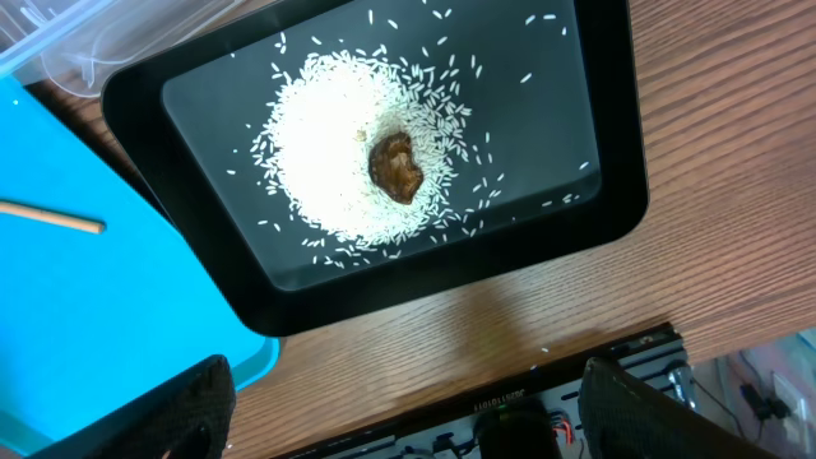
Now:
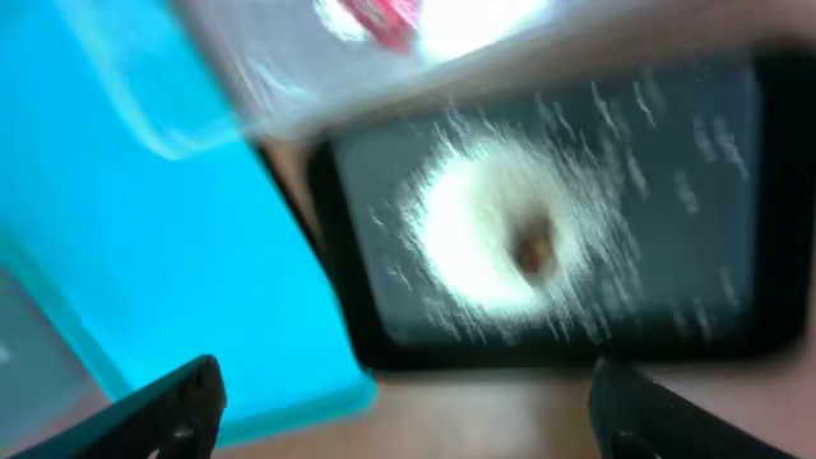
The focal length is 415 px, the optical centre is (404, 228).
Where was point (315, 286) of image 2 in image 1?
[184, 256]
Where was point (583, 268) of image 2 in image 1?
[448, 173]
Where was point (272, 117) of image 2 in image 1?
[65, 73]
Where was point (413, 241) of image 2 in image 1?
[273, 184]
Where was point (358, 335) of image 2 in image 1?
[245, 296]
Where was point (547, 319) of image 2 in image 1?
[426, 232]
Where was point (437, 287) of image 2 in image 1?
[311, 226]
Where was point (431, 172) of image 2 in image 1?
[269, 104]
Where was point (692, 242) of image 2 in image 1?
[541, 125]
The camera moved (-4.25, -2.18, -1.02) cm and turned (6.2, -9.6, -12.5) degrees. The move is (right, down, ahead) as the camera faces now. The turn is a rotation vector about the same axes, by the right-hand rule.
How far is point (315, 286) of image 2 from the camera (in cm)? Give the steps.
Match in image 1: (184, 256)
Lens distortion: small
Without the rotation = (184, 256) rotated by (-6.2, 9.6, 12.5) degrees = (259, 259)
Shift in x = 259 - 315 = -56 px
Pixels from centre = 259 - 404 = -145 px
Depth = (focal length * move right - pixels from centre * move ahead) / shift = (415 * (-4.25) - (-145) * (-1.02)) / (-56) = (-1763.75 - 147.9) / (-56) = -1911.65 / (-56) = 34.1 cm
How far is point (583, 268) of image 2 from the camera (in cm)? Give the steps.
Match in image 1: (448, 173)
Lens distortion: small
Without the rotation = (448, 173) rotated by (-6.2, 9.6, 12.5) degrees = (526, 236)
Shift in x = 526 - 583 = -57 px
Pixels from centre = 526 - 404 = 122 px
Depth = (focal length * move right - pixels from centre * move ahead) / shift = (415 * (-4.25) - 122 * (-1.02)) / (-57) = (-1763.75 - (-124.44)) / (-57) = -1639.31 / (-57) = 28.8 cm
